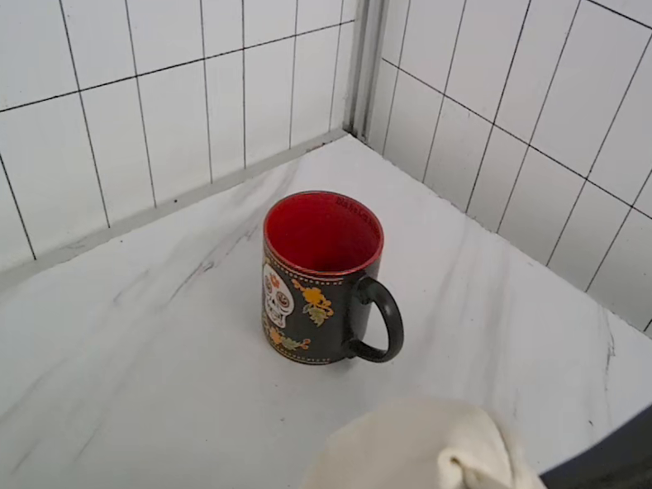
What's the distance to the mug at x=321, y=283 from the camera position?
That's 43.2 centimeters.
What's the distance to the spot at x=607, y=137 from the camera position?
That's 57.7 centimeters.
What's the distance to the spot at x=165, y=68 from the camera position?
That's 58.3 centimeters.
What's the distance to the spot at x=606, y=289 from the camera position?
That's 63.8 centimeters.
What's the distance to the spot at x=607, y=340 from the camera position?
That's 55.9 centimeters.
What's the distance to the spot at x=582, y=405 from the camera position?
That's 49.6 centimeters.
